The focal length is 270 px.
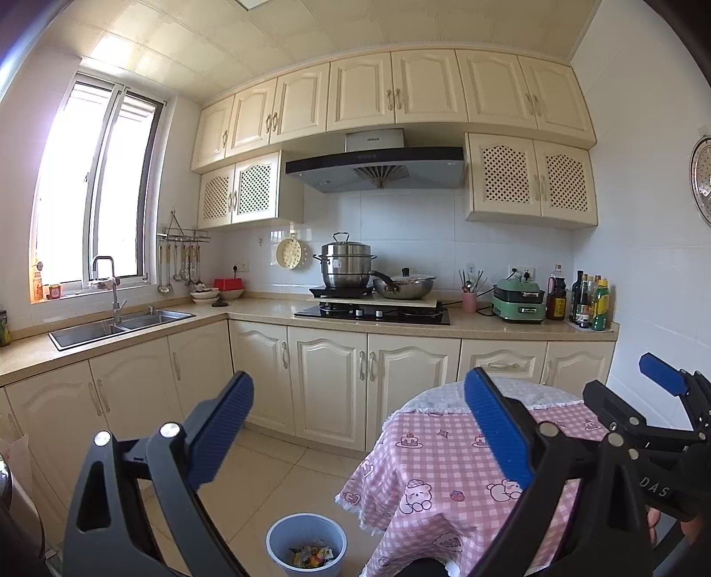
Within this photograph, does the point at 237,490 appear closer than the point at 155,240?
Yes

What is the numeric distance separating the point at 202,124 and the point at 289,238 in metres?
1.221

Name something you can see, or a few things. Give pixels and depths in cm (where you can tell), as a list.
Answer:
- tiled floor (275, 479): 112.6 cm
- round pale-blue plastic bin (307, 539)
- pink checked tablecloth (436, 465): 41.9 cm

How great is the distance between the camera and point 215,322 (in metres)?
1.347

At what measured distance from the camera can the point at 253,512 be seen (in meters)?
0.873

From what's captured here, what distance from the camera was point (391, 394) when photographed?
1211 millimetres

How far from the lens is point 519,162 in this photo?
1130 millimetres

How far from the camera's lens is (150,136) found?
1279 millimetres

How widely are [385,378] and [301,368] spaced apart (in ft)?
1.419

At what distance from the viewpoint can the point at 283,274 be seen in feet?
6.456

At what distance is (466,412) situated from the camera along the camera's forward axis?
0.600 metres

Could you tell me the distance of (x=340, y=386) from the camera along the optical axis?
1.282m

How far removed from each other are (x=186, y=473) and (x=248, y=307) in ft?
5.461

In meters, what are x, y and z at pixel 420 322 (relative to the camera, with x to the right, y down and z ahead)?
(0.287, 0.114, 1.232)

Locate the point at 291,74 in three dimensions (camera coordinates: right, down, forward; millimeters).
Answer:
(-432, -1448, 1304)

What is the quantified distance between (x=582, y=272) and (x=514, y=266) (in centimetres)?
47.7

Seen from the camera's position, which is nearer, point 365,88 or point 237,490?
point 237,490

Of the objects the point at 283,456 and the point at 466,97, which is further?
the point at 283,456
